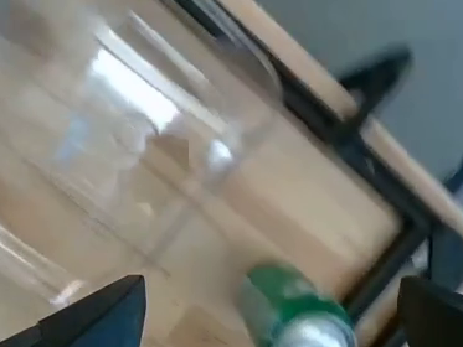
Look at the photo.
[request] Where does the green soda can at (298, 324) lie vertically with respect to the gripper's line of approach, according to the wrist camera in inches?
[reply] 3.3 inches down
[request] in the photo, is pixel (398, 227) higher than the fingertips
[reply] yes
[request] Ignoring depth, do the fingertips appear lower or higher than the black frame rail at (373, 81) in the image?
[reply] lower
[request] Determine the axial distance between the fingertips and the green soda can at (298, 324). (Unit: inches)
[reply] 4.4 inches
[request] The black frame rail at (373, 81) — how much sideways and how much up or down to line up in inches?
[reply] 3.9 inches to the right / 2.1 inches up
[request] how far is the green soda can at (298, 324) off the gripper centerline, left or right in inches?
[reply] 1.1 inches to the right
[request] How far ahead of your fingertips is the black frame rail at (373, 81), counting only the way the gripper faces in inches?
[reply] 9.6 inches
